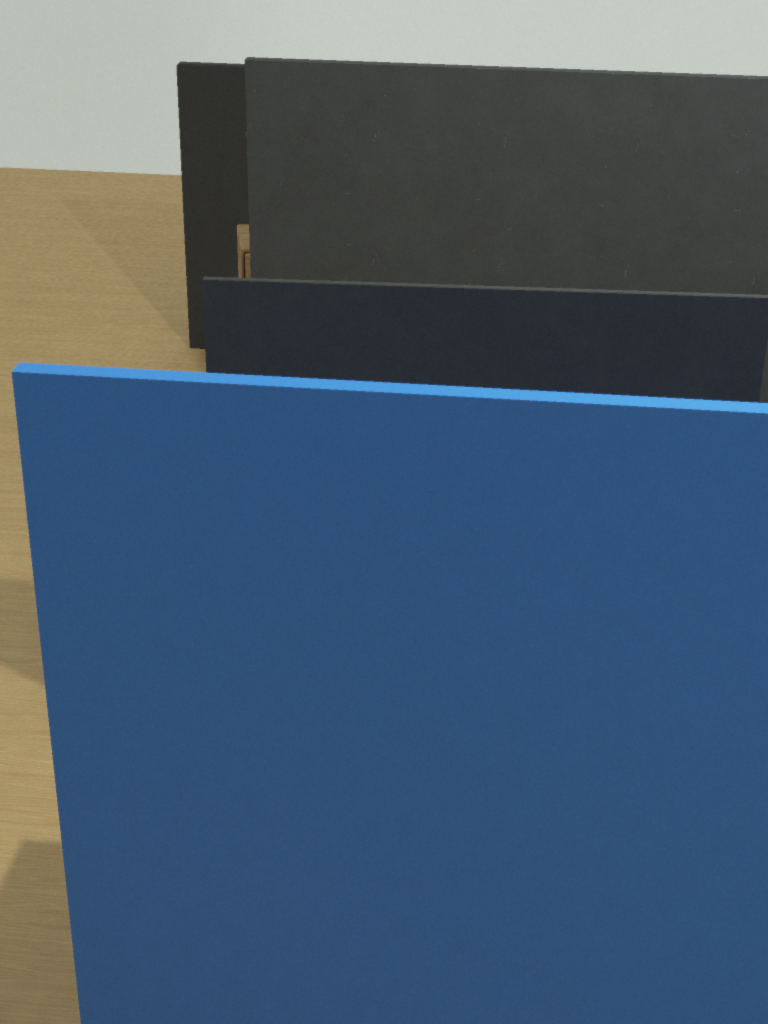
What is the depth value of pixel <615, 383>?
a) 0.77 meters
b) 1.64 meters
b)
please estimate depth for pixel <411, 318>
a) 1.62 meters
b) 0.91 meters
a)
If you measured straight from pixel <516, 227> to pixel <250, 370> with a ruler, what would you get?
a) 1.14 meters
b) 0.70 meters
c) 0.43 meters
b)
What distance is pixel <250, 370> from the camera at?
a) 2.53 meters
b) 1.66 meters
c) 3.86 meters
b)
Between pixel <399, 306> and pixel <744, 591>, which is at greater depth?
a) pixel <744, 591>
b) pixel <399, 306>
b)
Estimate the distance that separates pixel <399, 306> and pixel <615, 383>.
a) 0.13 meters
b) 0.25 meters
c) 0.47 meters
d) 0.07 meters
b)
